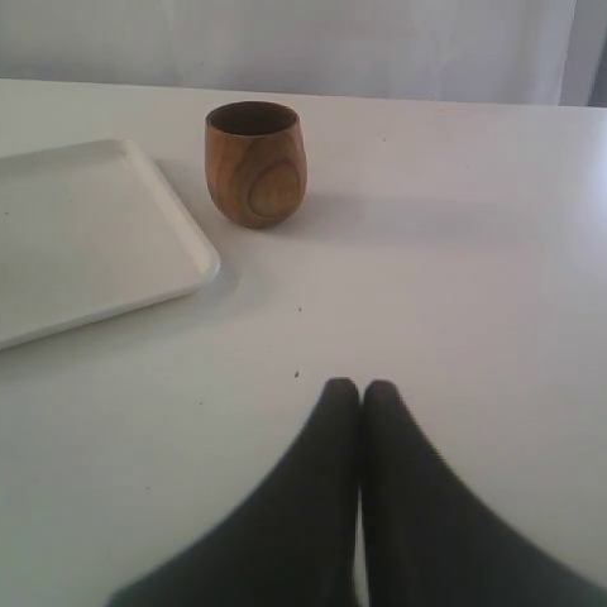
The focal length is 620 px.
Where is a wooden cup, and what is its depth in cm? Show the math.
Pixel: (256, 167)
Edge pixels: (205, 164), (305, 164)
Size in the image = 305 - 205 = 100 px
Real size ≈ 7.7 cm
Distance = focal length * real size / size in the image = 620 * 7.7 / 100 = 47.7 cm
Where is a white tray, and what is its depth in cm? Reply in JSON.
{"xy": [72, 237], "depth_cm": 47.3}
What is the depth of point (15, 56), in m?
0.78
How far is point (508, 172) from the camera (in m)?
0.59
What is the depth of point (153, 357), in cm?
37.0
